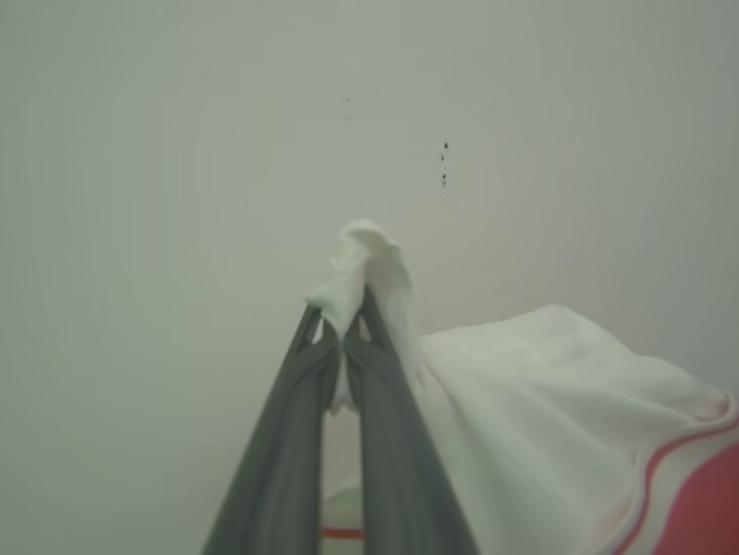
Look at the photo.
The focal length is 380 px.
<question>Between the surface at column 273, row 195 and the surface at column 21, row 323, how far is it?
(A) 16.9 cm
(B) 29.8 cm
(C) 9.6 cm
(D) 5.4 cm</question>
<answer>(B) 29.8 cm</answer>
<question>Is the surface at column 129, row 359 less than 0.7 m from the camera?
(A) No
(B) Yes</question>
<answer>(B) Yes</answer>
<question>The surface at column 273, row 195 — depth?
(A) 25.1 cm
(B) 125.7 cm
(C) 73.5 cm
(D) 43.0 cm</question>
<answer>(D) 43.0 cm</answer>
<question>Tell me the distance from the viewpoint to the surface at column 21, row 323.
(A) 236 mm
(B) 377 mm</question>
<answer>(B) 377 mm</answer>
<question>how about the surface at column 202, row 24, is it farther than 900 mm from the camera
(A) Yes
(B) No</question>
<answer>(B) No</answer>
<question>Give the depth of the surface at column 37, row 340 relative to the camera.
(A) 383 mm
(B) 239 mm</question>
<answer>(A) 383 mm</answer>
